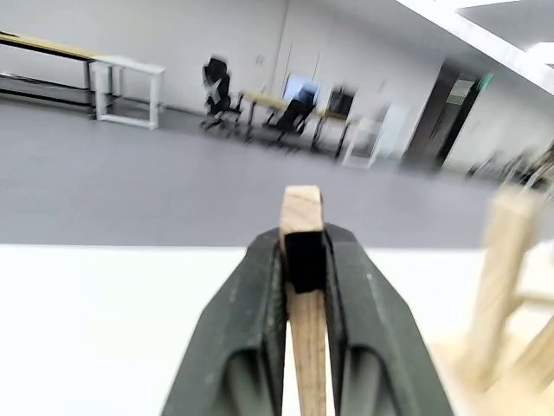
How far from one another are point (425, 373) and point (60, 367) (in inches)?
13.44

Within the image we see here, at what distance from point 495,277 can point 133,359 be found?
1.242ft

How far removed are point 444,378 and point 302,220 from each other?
0.357 metres

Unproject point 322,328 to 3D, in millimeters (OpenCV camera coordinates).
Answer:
(10, 36, 88)

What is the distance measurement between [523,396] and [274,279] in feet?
1.319

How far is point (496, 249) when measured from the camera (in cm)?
25.6

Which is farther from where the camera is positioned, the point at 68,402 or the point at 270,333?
the point at 68,402

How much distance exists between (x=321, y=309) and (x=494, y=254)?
0.257 meters

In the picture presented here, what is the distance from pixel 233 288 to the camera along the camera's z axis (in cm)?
6.4

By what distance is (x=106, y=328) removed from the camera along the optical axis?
0.978ft

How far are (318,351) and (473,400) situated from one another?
32.1 cm

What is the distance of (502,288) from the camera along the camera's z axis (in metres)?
0.255

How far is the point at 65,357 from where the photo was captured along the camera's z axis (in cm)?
26.0

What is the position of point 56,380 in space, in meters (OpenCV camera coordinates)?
(-0.220, 0.147, 0.241)

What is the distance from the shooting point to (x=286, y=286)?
82 millimetres

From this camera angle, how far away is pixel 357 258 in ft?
0.228

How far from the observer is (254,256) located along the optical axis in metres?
0.074

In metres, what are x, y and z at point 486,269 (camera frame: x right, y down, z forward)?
(0.198, 0.048, 0.270)

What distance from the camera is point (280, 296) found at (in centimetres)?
7.4
